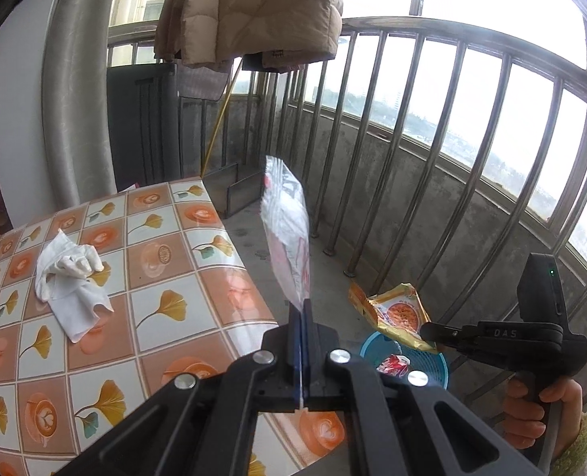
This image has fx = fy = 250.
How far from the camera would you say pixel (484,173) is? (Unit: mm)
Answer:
573 millimeters.
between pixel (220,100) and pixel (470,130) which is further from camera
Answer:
Pixel (220,100).
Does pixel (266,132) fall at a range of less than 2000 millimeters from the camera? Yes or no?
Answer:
Yes.
